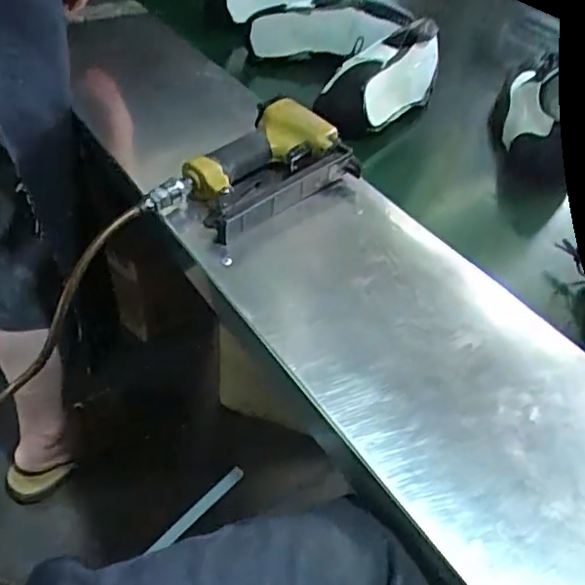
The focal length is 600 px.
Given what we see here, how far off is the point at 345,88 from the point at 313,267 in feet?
1.085

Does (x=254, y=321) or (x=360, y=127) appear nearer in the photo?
(x=254, y=321)

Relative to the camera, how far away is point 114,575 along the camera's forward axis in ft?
1.274

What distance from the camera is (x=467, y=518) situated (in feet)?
1.292

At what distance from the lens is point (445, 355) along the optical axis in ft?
1.602

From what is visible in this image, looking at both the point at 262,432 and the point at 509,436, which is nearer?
the point at 509,436

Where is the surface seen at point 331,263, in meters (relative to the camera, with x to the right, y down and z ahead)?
(0.037, -0.027, 0.567)

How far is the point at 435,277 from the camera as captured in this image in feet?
1.844

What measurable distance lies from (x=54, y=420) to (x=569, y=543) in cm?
93.9

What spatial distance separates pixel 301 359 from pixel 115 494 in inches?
34.09

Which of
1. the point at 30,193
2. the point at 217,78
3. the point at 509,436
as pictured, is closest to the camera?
the point at 509,436

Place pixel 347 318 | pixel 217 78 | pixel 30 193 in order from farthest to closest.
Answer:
pixel 217 78, pixel 30 193, pixel 347 318

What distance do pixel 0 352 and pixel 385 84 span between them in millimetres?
712

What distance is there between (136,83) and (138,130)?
14.4 centimetres

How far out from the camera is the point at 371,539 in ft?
1.309

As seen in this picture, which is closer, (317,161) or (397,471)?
(397,471)

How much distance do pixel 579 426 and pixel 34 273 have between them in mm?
722

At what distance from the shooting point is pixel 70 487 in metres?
1.161

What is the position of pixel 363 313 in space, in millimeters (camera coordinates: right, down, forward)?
(61, 18, 516)

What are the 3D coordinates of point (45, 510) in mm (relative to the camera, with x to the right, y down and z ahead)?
(-474, 418, 1152)

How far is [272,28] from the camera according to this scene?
91.0 centimetres

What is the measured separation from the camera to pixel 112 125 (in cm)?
85.8

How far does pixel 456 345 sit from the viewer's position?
0.497m
